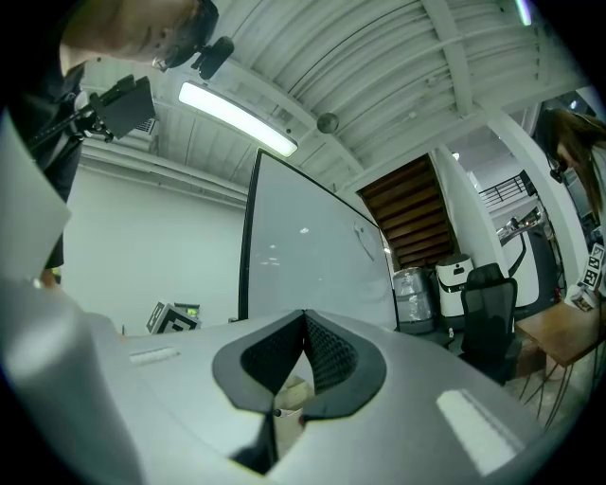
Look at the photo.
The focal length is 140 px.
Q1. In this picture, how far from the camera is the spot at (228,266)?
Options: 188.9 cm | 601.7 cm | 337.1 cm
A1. 188.9 cm

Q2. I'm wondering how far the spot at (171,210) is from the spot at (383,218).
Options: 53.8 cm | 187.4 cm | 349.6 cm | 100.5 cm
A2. 349.6 cm

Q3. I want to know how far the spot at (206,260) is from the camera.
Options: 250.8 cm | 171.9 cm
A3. 171.9 cm

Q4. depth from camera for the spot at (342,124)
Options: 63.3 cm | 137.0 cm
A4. 137.0 cm

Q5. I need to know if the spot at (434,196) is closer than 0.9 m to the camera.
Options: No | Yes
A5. No

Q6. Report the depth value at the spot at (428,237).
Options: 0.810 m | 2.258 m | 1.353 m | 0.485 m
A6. 2.258 m

